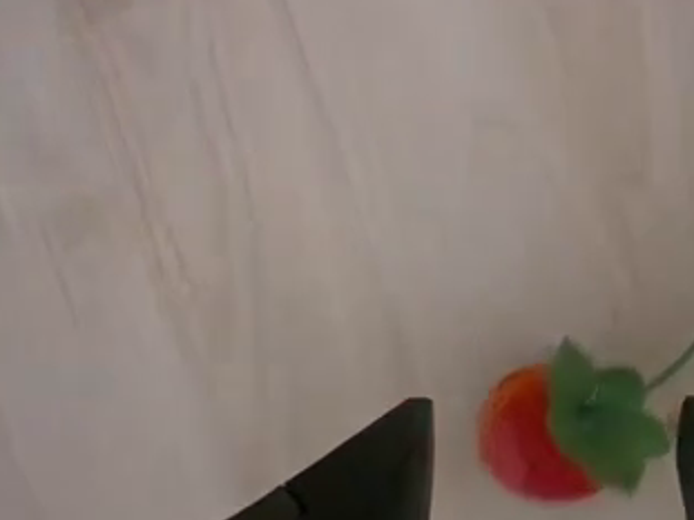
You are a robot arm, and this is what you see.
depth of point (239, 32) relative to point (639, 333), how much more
25mm
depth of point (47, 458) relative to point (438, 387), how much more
30mm
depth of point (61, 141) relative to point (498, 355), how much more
31mm
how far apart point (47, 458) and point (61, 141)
67mm
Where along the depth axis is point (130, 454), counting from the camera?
159mm
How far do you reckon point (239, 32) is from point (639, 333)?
95mm
